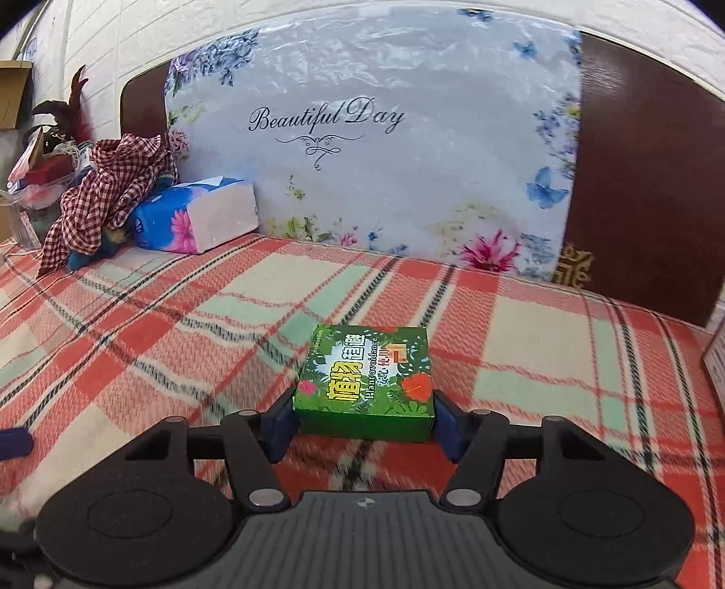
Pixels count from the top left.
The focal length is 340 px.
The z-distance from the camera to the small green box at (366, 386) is 0.129 m.
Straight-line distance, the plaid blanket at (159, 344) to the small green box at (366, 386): 0.147 m.
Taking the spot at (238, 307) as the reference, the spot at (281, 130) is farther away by 0.076 m.
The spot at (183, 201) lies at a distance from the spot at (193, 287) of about 0.102 m.
